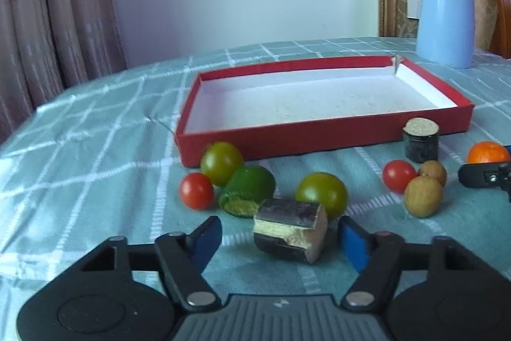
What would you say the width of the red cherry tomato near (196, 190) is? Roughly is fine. 3 centimetres.
